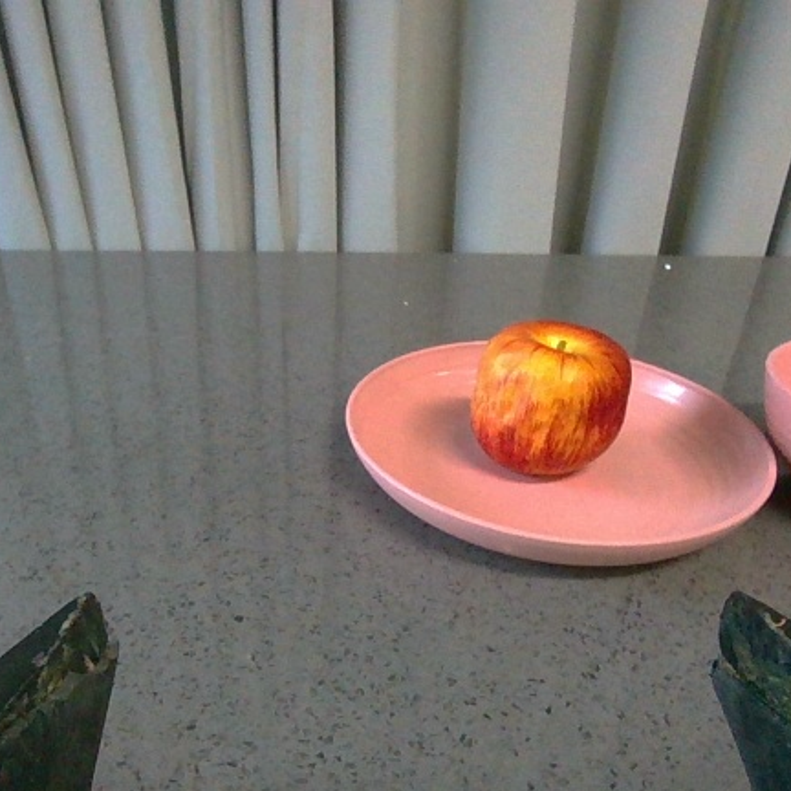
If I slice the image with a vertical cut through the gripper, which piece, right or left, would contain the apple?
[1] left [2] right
2
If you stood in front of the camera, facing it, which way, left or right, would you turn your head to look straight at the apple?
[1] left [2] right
1
